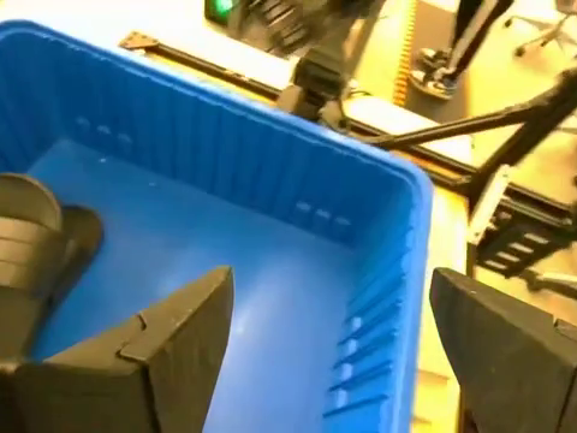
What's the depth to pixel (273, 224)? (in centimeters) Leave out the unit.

63.1

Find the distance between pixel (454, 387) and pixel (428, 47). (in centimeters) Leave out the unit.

259.6

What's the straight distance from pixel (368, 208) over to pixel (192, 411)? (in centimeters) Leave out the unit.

49.0

